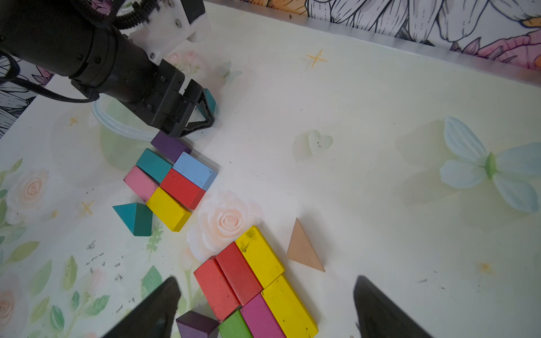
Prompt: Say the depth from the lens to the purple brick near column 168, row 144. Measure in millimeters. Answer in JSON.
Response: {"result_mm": 284}

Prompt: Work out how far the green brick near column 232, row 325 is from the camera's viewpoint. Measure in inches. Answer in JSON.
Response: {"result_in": 8.0}

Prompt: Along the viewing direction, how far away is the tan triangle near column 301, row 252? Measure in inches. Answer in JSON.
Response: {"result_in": 7.8}

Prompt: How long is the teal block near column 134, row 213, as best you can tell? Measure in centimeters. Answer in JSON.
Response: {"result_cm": 4.9}

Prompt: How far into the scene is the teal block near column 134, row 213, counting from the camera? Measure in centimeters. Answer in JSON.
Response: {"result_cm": 25.0}

